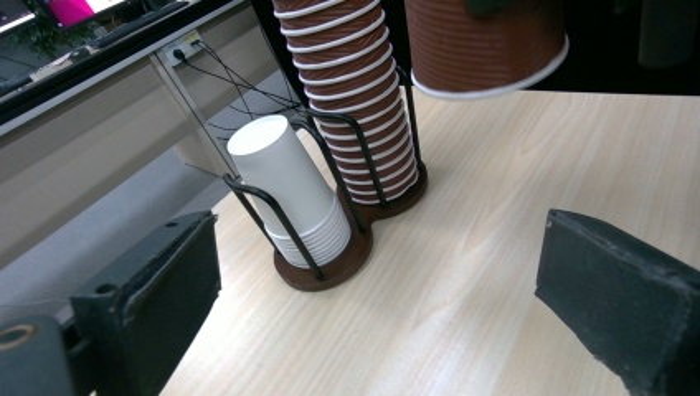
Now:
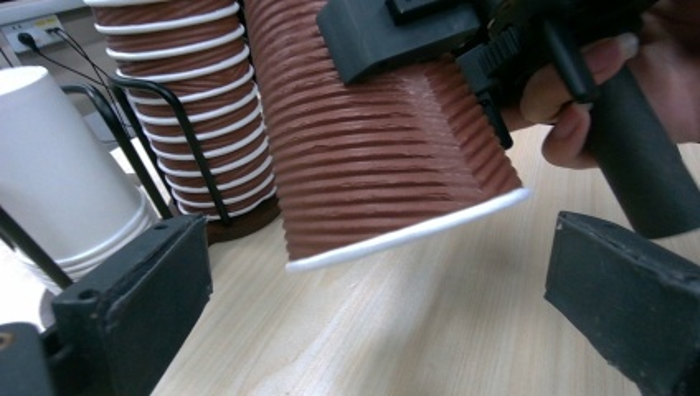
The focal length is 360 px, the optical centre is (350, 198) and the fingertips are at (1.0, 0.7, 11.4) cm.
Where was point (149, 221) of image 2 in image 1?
[339, 208]
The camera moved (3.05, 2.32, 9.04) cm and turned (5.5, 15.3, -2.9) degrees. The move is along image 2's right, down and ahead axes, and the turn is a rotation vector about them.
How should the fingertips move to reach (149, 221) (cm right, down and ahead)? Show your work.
Match in image 1: (339, 208)
Lens distortion: small
Corrected for the turn = (339, 208) rotated by (-5.5, -15.3, 2.9) degrees = (238, 241)
Disparity in x = 238 − 149 = 89 px
Pixels from centre = 238 − 350 = -112 px
Depth = (focal length × move right − pixels from centre × move ahead) / disparity = (360 × 3.05 − (-112) × 9.04) / 89 = (1098 − (-1012.48)) / 89 = 2110.48 / 89 = 23.7 cm
Right of the camera = (x − centre x) × depth / focal length = (149 − 350) × 23.7 / 360 = -13.2 cm
Down from the camera = (y − centre y) × depth / focal length = (221 − 198) × 23.7 / 360 = 1.5 cm
Offset = (right, down, depth) − fingertips = (-13.2, 1.5, 23.7) − (1.0, 0.7, 11.4) = (-14.2, 0.8, 12.3) cm
Between the fingers? no
